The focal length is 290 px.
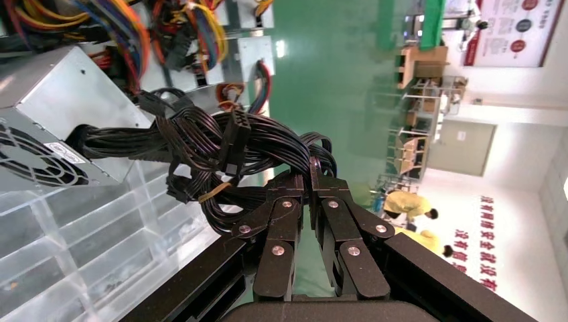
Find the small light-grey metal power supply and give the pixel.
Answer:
(57, 128)

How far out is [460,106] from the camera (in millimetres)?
7008

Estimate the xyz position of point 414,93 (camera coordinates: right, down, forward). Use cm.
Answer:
(303.7, -167.1, 690.0)

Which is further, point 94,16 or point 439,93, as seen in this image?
point 439,93

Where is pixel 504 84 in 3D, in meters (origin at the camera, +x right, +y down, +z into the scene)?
(4.957, -1.817, 6.581)

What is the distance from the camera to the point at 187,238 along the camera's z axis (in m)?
0.578

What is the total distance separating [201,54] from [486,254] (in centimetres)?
687.7

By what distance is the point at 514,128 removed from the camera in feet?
21.859

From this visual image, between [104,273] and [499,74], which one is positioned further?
[499,74]

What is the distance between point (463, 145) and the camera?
7.334 m

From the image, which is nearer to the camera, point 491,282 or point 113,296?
point 113,296

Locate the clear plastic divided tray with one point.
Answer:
(80, 261)

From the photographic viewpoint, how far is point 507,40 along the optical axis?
6.198 metres

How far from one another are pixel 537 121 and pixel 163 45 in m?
8.385

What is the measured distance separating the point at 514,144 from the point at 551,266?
9.299 ft

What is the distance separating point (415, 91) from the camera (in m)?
6.911

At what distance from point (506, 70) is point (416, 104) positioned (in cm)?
197.7

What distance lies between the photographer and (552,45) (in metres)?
5.945

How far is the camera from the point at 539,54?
6056 mm
